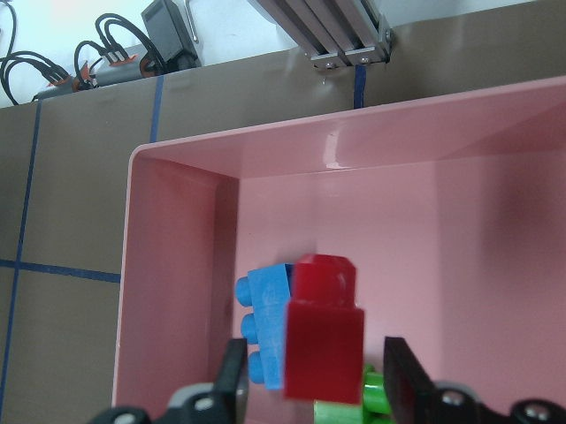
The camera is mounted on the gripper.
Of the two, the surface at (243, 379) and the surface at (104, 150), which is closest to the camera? the surface at (243, 379)
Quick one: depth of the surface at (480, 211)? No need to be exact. 30 centimeters
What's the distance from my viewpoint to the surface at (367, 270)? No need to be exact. 33 centimeters
